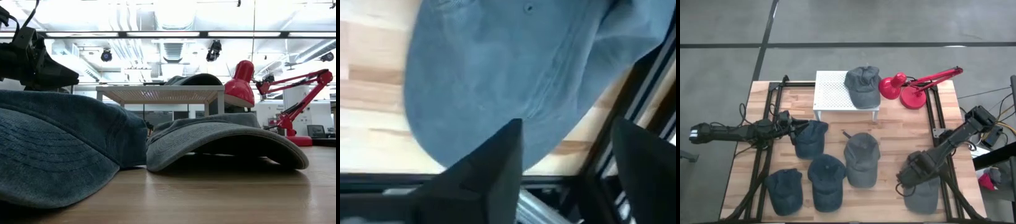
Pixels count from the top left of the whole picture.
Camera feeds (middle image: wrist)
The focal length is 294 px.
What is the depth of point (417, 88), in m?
0.222
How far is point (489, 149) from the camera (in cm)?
7.9
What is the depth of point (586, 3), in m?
0.189
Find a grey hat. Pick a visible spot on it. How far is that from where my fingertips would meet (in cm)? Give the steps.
Where the fingertips would meet: at (576, 134), depth ≈ 10.9 cm
Grey hat: at (532, 32), depth ≈ 18.9 cm
Ahead = object depth - fingertip depth = 18.9 - 10.9 = 8.0 cm
Right of the fingertips ≈ -2.1 cm
Down from the fingertips ≈ -5.2 cm
Straight-line distance = √(ahead² + right² + down²) = √(8.0² + (-2.1)² + (-5.2)²) = 9.8 cm
